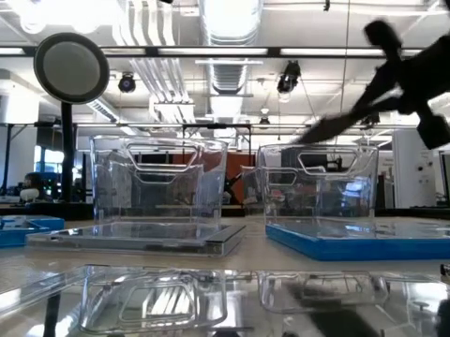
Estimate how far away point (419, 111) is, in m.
0.401
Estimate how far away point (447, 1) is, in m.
0.343
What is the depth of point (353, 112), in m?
0.454
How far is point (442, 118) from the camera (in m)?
0.375
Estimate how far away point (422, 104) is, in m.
0.396
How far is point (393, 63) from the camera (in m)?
0.397
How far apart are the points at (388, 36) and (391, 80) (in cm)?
5.5
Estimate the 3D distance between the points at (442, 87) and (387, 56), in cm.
8.1
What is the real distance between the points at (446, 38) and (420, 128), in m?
0.105
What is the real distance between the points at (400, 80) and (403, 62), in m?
0.033
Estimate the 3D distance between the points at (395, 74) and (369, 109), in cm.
5.4
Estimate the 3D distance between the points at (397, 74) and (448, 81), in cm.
5.6
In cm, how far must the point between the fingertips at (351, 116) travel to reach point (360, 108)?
2.3
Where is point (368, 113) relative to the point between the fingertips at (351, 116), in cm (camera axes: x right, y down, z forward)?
1.1, 0.2, -3.3
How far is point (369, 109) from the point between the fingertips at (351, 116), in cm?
3.7
